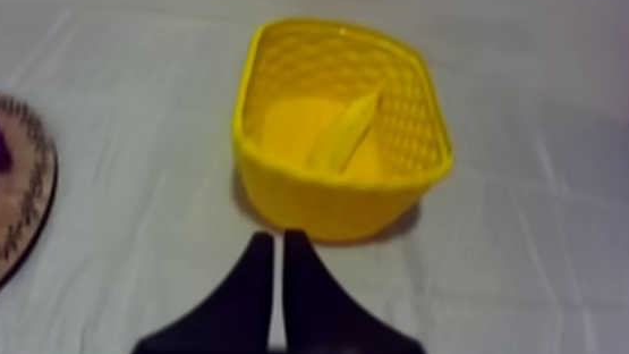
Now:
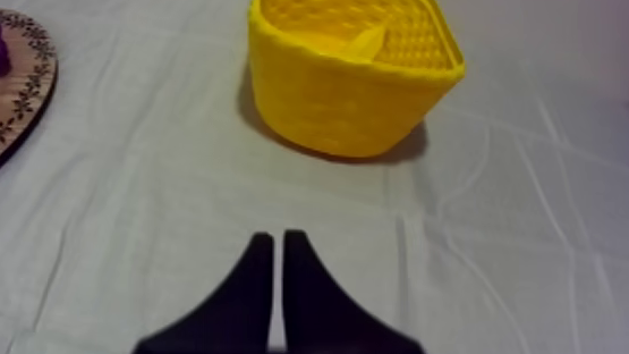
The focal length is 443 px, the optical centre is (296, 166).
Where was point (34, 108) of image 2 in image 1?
[40, 209]
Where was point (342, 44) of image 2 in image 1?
[336, 106]
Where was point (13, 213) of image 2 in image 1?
[34, 320]
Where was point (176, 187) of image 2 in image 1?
[179, 287]
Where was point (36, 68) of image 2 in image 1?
[37, 164]
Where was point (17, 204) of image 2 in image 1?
[37, 311]
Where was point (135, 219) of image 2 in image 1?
[144, 322]
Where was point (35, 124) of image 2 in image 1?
[43, 225]
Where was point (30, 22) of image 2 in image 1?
[24, 107]
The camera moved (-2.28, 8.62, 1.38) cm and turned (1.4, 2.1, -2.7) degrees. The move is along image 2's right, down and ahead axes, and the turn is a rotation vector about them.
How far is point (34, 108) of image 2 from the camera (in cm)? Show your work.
Match in image 1: (40, 209)
Lens distortion: too large to triangulate
Depth by eye ≈ 32.3 cm
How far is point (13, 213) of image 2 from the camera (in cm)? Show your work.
Match in image 1: (34, 320)
Lens distortion: too large to triangulate
Depth by eye ≈ 26.7 cm
